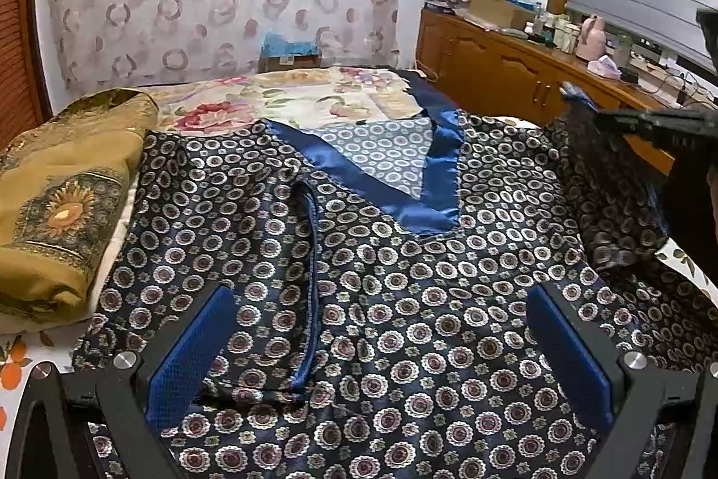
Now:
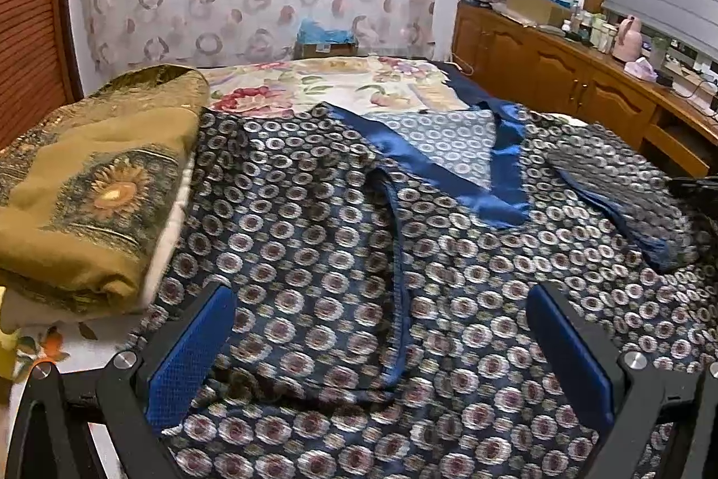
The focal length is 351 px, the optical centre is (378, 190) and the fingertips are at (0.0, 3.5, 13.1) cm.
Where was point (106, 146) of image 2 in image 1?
[60, 170]
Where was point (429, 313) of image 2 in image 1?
[338, 320]
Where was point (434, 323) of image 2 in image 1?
[343, 329]
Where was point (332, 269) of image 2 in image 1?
[255, 279]
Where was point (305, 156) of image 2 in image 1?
[240, 172]
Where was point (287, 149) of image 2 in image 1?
[225, 166]
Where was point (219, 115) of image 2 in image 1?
[160, 137]
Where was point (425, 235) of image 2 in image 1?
[344, 245]
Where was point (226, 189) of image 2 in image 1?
[164, 206]
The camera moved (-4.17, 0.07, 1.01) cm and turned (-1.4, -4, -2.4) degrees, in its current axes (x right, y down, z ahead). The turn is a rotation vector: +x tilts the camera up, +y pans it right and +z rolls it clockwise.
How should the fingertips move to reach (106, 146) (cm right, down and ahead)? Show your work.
In image 1: (60, 170)
Lens distortion: too large to triangulate
Estimated depth: about 22.1 cm
Right of the camera: about -22.2 cm
Down from the camera: about -3.6 cm
Offset = (right, down, depth) - fingertips = (-22.2, -3.6, 22.1) - (0.0, 3.5, 13.1) = (-22.2, -7.1, 9.0) cm
Would closing now pinch that exact spot? no
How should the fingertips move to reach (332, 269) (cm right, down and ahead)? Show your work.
In image 1: (255, 279)
Lens distortion: too large to triangulate
Estimated depth: about 22.3 cm
Right of the camera: about -3.0 cm
Down from the camera: about 5.2 cm
Offset = (right, down, depth) - fingertips = (-3.0, 5.2, 22.3) - (0.0, 3.5, 13.1) = (-3.0, 1.7, 9.2) cm
Would closing now pinch that exact spot? no
